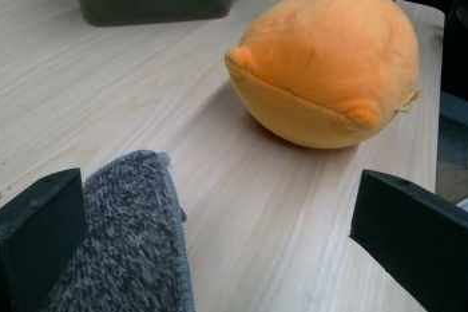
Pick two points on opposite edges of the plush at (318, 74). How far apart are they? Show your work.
Real size ~ 13.0 cm
Edge pixels: (230, 74), (419, 74)
Size in the image = 419 - 230 = 189 px
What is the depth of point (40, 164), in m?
0.217
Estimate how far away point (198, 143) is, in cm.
24.0
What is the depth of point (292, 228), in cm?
19.4
